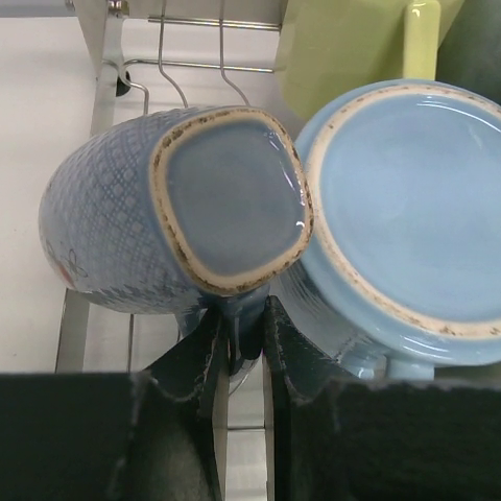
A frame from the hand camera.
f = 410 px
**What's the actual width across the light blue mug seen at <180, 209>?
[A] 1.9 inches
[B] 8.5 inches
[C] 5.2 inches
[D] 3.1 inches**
[D]

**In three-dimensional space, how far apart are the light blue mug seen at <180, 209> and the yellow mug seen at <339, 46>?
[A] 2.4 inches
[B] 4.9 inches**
[B]

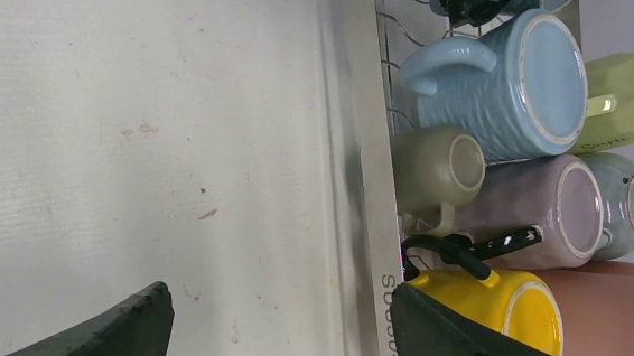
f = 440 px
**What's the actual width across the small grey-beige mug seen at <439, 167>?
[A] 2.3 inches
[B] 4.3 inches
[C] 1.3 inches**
[A]

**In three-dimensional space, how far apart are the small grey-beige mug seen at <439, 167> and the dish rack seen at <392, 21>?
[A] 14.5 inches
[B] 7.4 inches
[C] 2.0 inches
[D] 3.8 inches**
[B]

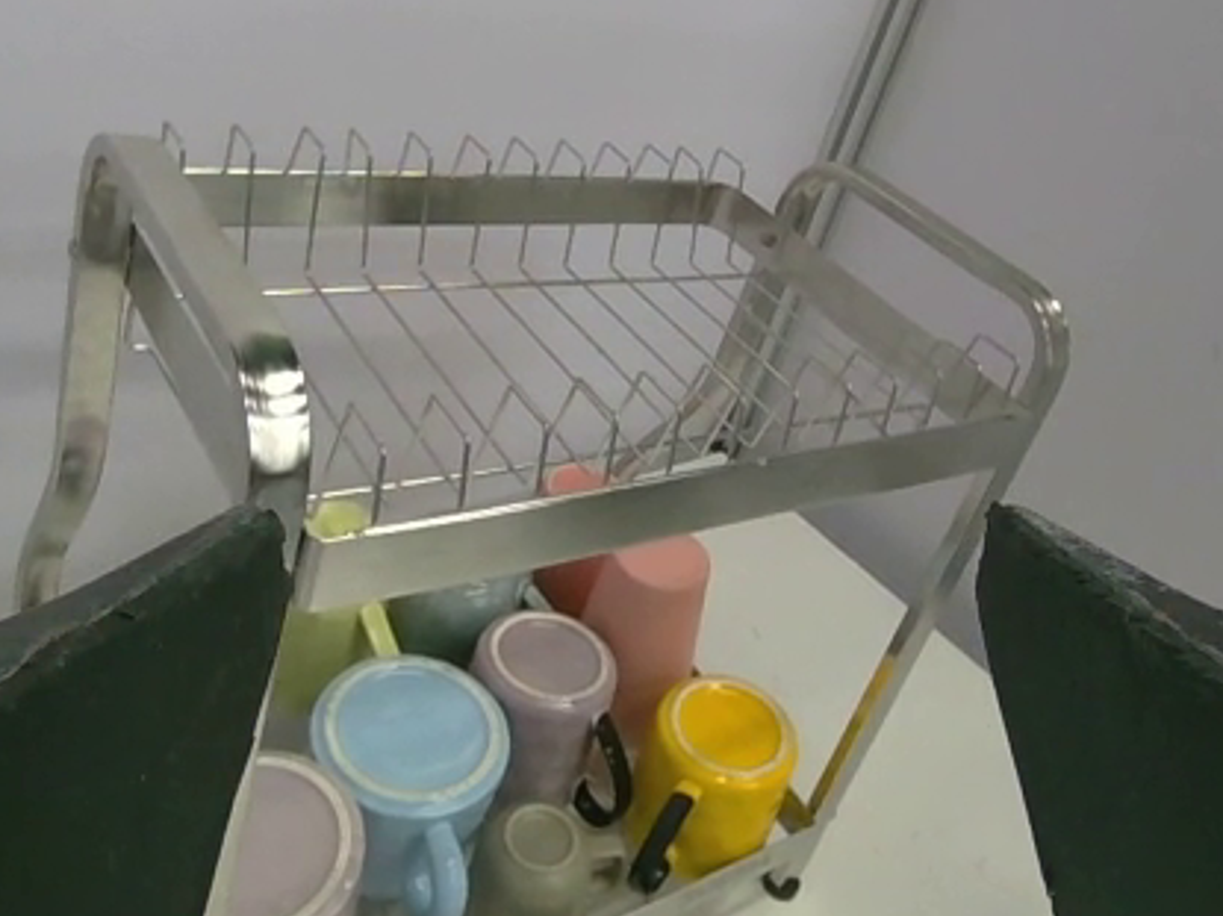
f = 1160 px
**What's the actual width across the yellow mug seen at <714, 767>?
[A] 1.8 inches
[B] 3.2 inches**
[B]

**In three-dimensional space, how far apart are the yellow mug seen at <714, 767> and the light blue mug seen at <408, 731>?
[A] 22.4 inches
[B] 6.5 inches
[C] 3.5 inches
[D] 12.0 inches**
[B]

